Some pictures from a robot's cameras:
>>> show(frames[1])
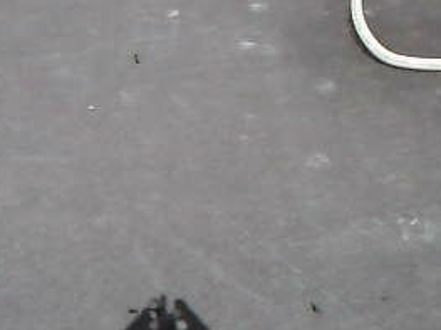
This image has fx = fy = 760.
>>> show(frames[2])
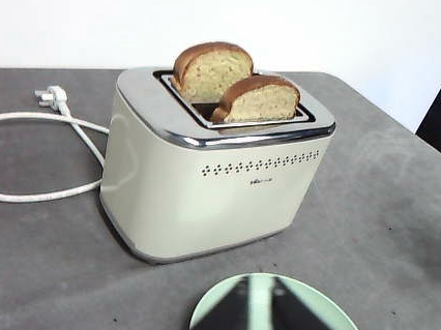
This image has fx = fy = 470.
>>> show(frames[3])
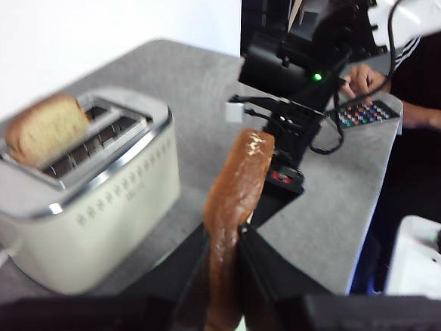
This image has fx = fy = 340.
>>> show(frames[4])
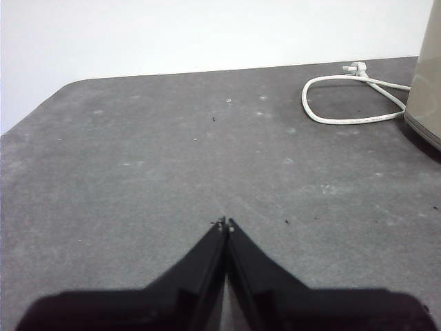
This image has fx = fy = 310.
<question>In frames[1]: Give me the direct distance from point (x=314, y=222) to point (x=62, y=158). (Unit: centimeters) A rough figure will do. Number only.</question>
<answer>14</answer>
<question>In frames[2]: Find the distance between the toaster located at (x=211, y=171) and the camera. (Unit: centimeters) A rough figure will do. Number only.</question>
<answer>47</answer>
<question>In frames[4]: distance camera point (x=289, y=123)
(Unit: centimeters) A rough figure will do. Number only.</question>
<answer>49</answer>
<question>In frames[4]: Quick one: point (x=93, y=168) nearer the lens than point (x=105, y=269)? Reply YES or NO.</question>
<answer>NO</answer>
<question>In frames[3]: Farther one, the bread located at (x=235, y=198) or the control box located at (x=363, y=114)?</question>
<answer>control box</answer>
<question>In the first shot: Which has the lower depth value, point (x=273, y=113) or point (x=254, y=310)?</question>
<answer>point (x=254, y=310)</answer>
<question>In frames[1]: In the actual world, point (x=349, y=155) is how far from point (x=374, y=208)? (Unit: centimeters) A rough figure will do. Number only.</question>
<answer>5</answer>
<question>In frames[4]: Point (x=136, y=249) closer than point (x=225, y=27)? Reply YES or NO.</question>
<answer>YES</answer>
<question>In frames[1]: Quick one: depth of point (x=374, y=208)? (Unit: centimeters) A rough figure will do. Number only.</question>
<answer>36</answer>
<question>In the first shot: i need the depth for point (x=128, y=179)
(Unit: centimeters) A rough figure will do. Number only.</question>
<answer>39</answer>
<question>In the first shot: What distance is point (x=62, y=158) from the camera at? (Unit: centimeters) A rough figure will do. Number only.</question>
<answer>41</answer>
